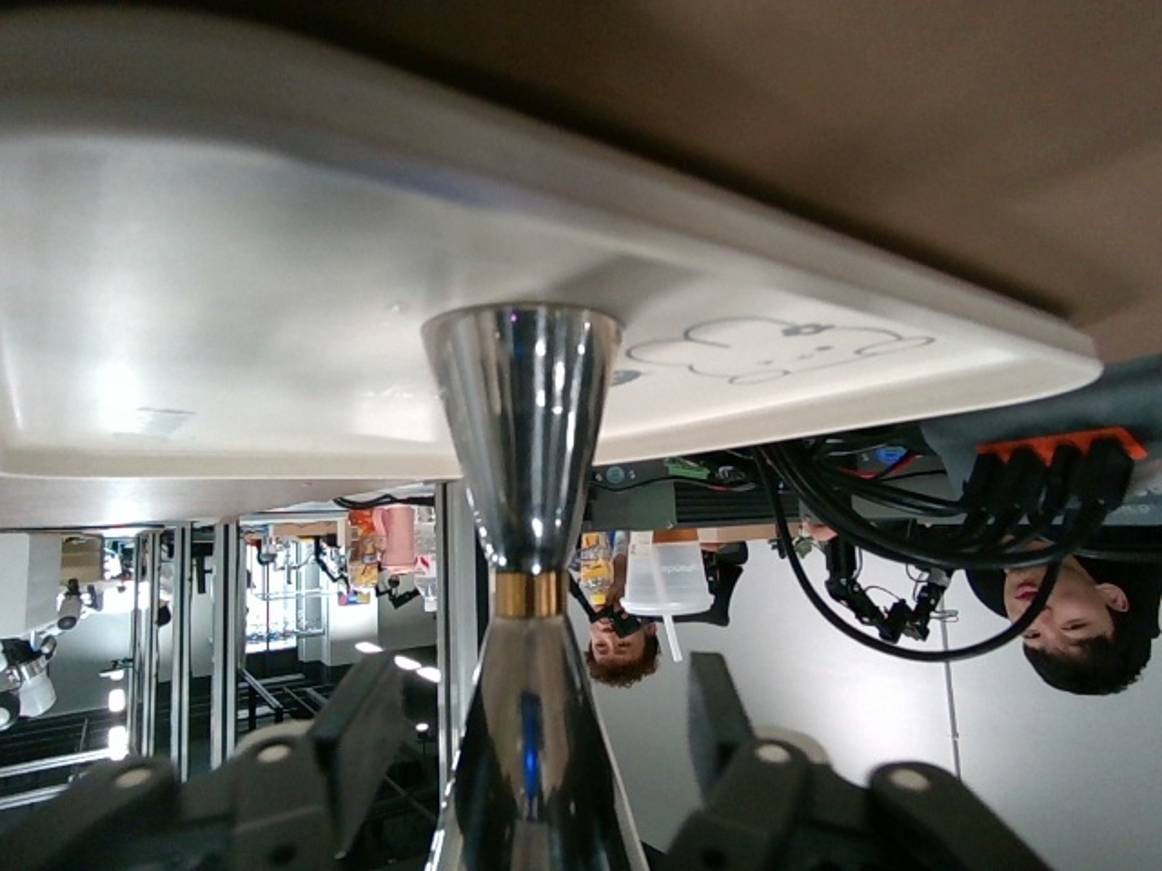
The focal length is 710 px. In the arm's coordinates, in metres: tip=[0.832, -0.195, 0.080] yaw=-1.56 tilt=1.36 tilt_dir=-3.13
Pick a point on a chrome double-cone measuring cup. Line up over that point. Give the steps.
Chrome double-cone measuring cup: pixel (525, 427)
Spot straight below the gripper: (524, 361)
Offset right in the picture: about 0.002 m
Offset up in the picture: about 0.037 m (measured parallel to the ground, though from here the point appears below the landing spot)
Picture right, in the arm's axes = (cos(yaw), sin(yaw)) = (cos(-1.56), sin(-1.56)) = (0.011, -1.000)
Picture up, in the arm's axes = (-sin(yaw), cos(yaw)) = (1.000, 0.011)
Move = offset right * picture right + offset up * picture up = 0.002 * (0.011, -1.000) + 0.037 * (1.000, 0.011) = (0.037, -0.002) m
Goal = tip + move = (0.832, -0.195) + (0.037, -0.002) = (0.869, -0.197) m
Length of the move = sqrt(0.037^2 + (-0.002)^2) = 0.037 m
Lined up before moving (within 0.02 m)? 0.037 >= 0.02, so no
